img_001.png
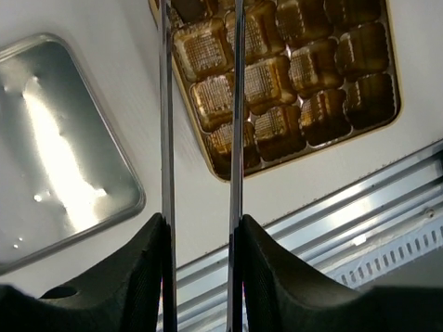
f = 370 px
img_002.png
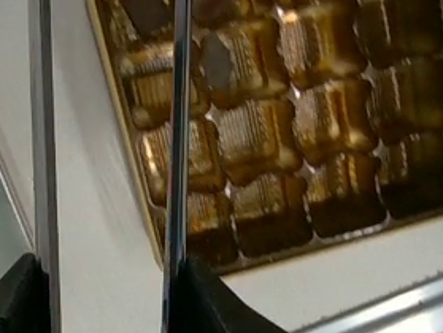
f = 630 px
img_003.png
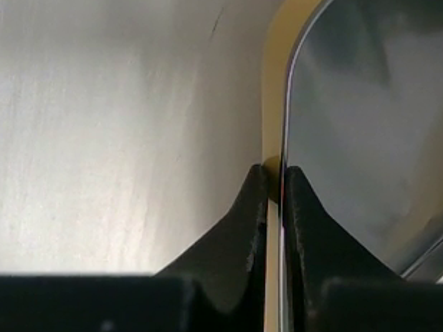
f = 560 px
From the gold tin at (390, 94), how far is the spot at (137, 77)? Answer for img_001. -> about 22.7cm
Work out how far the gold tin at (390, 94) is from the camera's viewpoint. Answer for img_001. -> about 32.8cm
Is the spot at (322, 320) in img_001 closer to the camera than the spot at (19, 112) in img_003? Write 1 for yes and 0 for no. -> 1
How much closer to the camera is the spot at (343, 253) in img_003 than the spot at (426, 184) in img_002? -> 30.3cm
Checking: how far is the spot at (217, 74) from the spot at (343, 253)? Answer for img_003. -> about 10.1cm
